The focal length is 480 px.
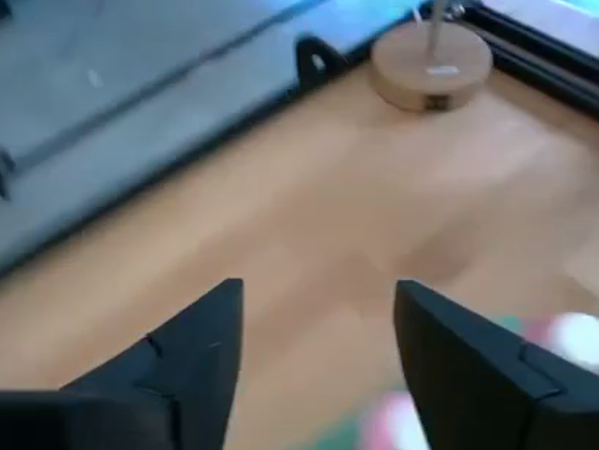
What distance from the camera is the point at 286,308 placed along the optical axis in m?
0.443

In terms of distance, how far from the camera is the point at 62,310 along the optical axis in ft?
1.495

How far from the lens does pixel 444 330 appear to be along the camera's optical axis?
0.082 metres

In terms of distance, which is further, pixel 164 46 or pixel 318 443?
pixel 164 46

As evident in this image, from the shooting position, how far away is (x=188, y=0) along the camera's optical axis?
2.317 metres

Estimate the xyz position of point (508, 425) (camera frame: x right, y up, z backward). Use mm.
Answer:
(28, -27, -66)

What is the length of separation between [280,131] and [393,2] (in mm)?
1923

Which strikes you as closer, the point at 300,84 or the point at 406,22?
the point at 300,84

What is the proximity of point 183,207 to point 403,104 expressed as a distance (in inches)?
11.28

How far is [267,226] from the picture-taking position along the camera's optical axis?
1.630 feet

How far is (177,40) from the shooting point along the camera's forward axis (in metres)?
2.136

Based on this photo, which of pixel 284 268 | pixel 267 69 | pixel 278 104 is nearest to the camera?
pixel 284 268

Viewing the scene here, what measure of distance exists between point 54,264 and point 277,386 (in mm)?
271

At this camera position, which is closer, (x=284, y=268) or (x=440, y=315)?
(x=440, y=315)

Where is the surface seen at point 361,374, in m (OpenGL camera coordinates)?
(0.051, -0.126, -0.405)

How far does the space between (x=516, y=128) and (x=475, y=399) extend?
1.780 ft

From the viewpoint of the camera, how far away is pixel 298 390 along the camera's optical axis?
40.1cm

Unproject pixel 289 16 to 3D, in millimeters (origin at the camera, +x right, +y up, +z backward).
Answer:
(-50, 966, -2181)

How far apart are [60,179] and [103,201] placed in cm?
136.3

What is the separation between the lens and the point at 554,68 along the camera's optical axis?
585 mm

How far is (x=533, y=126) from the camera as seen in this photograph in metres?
0.550

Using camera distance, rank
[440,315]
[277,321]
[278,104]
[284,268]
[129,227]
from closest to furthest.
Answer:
1. [440,315]
2. [277,321]
3. [284,268]
4. [129,227]
5. [278,104]

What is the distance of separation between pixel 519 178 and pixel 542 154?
0.045 metres
